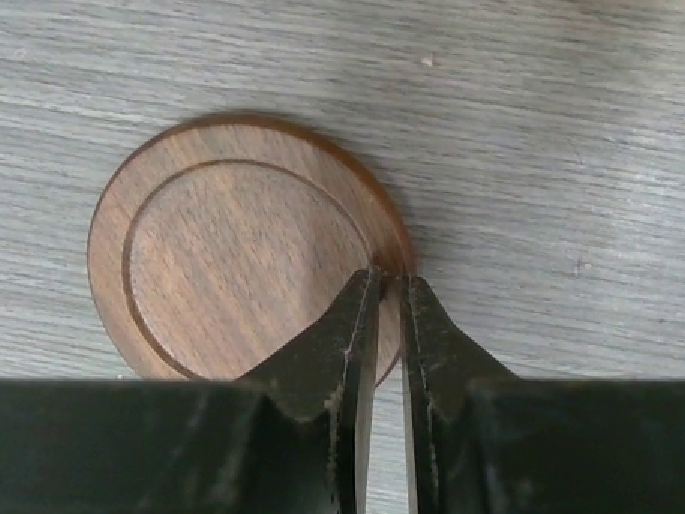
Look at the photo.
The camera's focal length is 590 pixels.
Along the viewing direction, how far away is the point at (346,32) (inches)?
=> approx. 5.5 inches
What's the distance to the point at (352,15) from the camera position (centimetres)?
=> approx. 13.7 centimetres
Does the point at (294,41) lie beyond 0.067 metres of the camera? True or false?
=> true
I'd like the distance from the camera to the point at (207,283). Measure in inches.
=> approx. 6.5 inches
